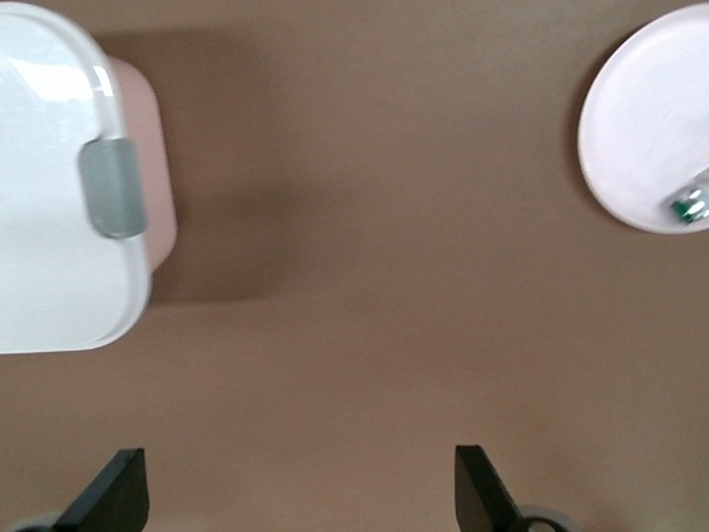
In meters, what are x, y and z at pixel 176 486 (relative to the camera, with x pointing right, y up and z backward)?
(-0.209, -0.259, -0.605)

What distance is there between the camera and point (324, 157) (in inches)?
19.10

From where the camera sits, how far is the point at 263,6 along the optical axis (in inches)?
17.64

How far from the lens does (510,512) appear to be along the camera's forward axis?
0.12m

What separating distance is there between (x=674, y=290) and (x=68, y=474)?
0.69m

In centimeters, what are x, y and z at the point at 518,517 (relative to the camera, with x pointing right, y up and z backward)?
(3.6, -5.5, -11.4)

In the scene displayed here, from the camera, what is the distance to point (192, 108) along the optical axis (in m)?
0.48

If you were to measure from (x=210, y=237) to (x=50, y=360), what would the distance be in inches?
9.40

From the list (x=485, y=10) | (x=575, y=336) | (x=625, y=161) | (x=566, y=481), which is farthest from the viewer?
(x=566, y=481)

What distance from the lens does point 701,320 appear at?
515 millimetres

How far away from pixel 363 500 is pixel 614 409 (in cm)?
29.0

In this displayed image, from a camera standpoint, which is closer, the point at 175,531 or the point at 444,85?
the point at 444,85

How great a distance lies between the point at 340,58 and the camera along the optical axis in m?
0.46

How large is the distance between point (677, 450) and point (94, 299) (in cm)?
58.6

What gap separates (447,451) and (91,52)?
49.7 cm

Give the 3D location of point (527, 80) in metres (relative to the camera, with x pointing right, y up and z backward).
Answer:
(0.149, 0.161, -0.458)

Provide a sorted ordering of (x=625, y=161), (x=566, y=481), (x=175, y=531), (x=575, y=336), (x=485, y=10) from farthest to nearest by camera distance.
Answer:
1. (x=175, y=531)
2. (x=566, y=481)
3. (x=575, y=336)
4. (x=625, y=161)
5. (x=485, y=10)

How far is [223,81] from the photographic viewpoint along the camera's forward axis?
1.536 ft

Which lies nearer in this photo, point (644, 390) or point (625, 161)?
point (625, 161)

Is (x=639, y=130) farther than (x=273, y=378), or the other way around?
(x=273, y=378)

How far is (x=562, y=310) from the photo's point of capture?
519 mm

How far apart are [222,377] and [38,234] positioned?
0.26m

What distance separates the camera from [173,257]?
520 mm
